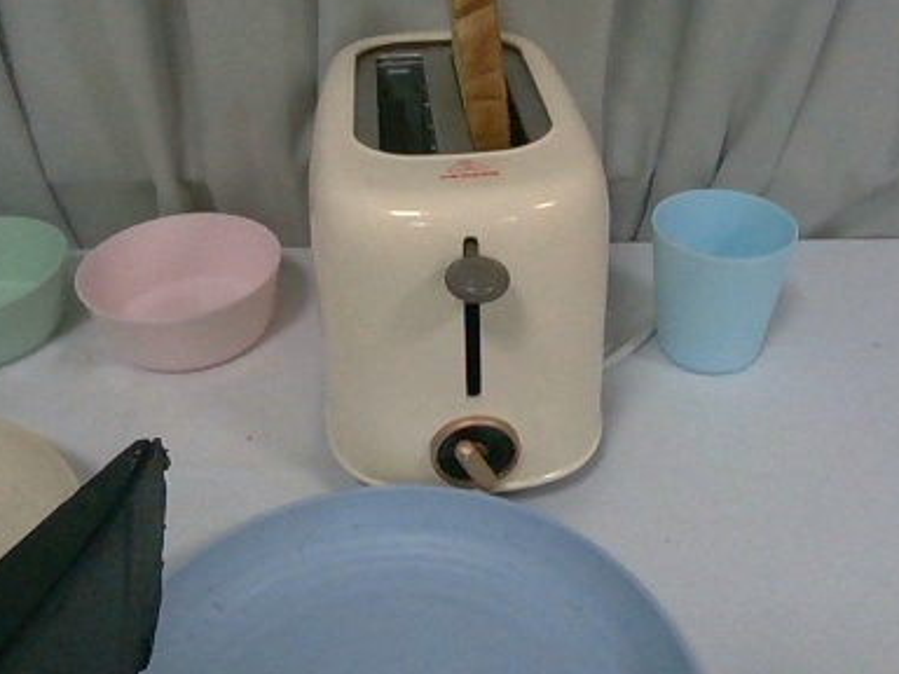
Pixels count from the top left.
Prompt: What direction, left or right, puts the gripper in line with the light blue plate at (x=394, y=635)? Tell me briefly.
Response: Going by the photo, left.

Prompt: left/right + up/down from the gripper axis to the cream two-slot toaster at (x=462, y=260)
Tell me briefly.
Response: Move 2 mm right and 118 mm down.

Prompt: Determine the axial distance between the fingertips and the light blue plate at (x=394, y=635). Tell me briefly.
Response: It's 170 mm.

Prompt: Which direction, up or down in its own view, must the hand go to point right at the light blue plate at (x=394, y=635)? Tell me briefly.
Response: I'd say down.

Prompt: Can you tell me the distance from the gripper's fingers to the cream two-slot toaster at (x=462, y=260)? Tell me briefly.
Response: About 258 mm.

